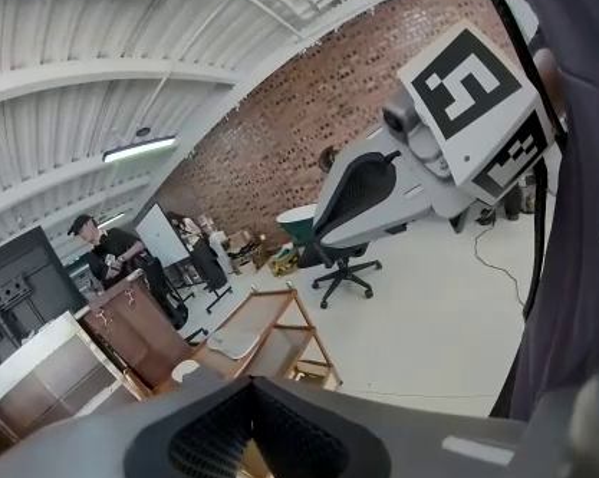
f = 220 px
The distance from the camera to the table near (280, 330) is 3.4 ft.
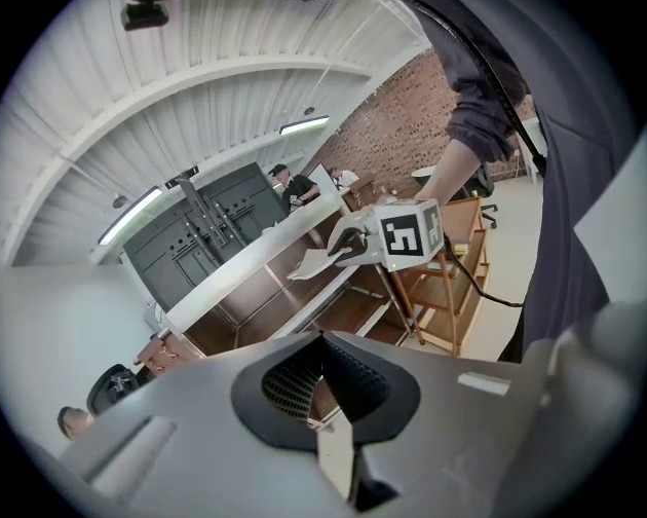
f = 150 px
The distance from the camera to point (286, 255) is 3.0 ft.
